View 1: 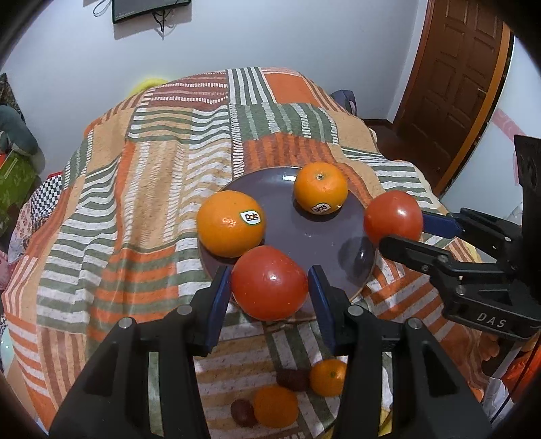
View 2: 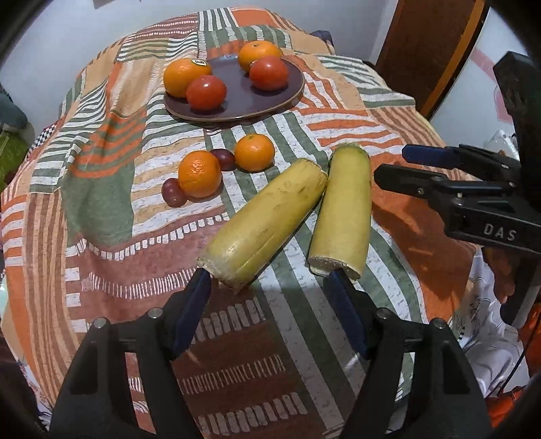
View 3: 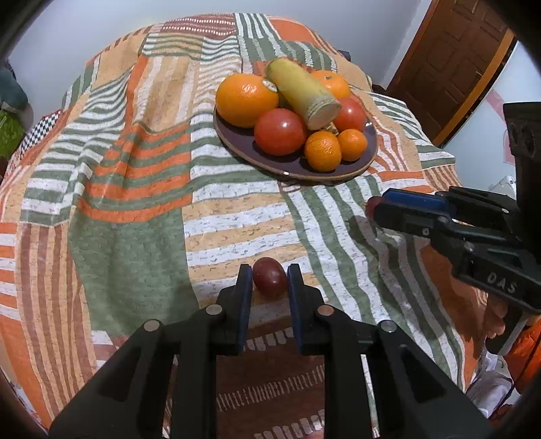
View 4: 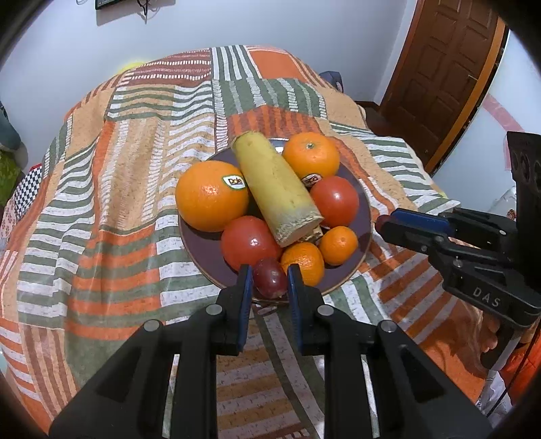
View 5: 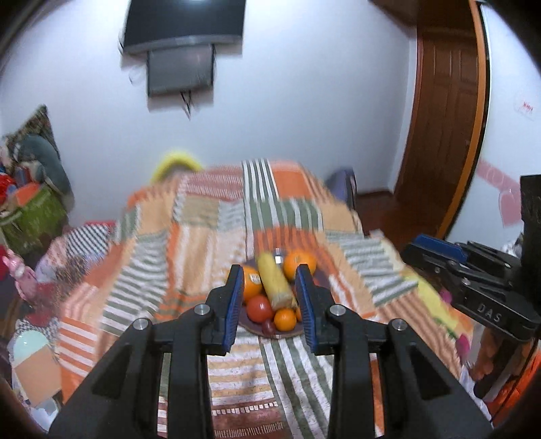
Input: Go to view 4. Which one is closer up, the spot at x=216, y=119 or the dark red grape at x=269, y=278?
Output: The dark red grape at x=269, y=278
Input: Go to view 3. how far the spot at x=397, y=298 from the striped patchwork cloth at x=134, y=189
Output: 246 millimeters
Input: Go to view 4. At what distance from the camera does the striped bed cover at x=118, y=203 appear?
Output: 184 millimeters
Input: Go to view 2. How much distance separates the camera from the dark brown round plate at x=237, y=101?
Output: 228 millimeters
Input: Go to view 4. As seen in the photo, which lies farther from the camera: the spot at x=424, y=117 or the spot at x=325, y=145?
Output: The spot at x=424, y=117
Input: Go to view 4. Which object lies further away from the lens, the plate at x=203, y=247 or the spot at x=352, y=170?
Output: The spot at x=352, y=170
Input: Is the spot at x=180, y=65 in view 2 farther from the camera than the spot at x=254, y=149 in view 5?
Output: No
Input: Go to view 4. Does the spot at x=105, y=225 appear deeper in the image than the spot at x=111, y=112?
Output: No
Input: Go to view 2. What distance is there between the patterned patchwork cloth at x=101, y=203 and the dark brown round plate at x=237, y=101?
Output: 196 millimeters
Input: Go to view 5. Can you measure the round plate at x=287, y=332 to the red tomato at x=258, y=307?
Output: 62 millimeters
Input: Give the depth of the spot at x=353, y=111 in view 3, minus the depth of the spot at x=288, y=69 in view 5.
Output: -939 millimeters
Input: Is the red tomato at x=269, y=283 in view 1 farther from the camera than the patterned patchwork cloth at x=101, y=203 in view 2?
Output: No
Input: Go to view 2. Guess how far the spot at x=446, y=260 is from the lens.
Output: 127 millimeters
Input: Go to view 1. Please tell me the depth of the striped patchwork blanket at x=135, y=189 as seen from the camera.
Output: 226 millimeters
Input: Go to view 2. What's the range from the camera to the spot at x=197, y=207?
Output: 158 millimeters
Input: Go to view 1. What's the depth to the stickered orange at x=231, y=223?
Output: 175 millimeters
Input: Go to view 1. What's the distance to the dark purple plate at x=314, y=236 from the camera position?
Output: 228 millimeters
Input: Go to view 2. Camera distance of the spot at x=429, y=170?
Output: 168 millimeters
